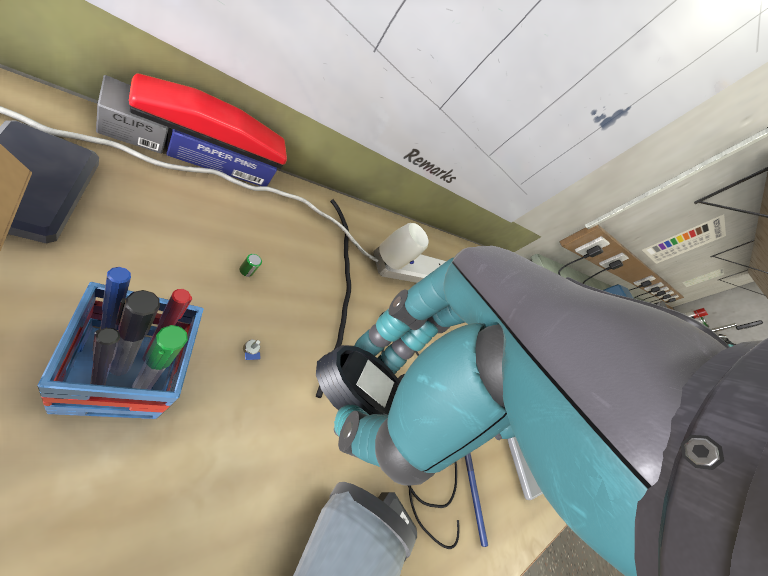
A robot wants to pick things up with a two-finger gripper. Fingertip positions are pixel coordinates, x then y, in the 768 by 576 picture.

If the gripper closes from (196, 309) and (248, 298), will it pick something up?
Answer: No

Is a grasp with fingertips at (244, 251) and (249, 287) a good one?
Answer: Yes

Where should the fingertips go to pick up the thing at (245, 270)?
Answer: [[233, 259], [262, 278]]

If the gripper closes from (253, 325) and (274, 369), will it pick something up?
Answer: No

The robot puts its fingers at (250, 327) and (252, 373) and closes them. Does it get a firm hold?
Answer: Yes

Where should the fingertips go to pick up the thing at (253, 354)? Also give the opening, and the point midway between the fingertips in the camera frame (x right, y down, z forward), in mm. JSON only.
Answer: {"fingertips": [[233, 350], [268, 349]], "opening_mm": 38, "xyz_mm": [-146, 69, 345]}

